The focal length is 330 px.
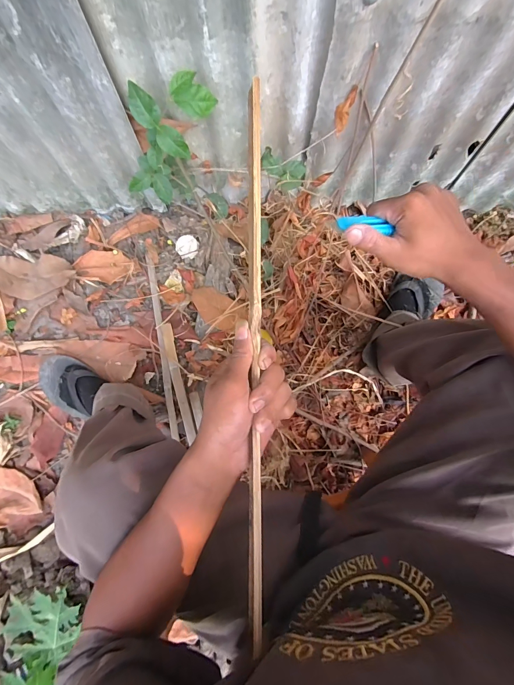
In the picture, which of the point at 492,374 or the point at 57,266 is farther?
the point at 57,266

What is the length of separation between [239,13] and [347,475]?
866 mm

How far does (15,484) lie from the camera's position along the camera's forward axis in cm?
74.1

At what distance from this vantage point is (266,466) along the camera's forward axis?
73.5 cm

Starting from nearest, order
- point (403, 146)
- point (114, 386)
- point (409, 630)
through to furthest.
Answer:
point (409, 630) → point (114, 386) → point (403, 146)

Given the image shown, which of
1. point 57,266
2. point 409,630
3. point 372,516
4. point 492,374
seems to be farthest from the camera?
point 57,266

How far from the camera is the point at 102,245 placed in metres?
0.83

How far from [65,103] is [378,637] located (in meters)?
0.81

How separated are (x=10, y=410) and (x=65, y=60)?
0.73 meters

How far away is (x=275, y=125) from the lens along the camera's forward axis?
67.8cm

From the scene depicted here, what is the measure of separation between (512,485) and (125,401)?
588 millimetres

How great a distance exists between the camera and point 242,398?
0.28 meters

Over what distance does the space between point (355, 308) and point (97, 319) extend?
63.6cm

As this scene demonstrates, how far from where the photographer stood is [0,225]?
855 millimetres

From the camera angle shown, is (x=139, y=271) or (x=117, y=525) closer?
(x=117, y=525)

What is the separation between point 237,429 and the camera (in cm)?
28.0

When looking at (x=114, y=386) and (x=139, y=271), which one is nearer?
(x=114, y=386)

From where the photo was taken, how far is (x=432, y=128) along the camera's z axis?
651 millimetres

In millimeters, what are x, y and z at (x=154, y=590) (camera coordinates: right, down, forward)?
(-94, 228, 305)

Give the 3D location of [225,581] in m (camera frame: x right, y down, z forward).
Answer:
(-0.037, 0.282, 0.391)

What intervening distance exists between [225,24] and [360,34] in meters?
0.20

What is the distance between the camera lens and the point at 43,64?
0.50 meters

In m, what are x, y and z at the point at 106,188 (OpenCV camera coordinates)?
(-0.355, -0.364, 0.783)
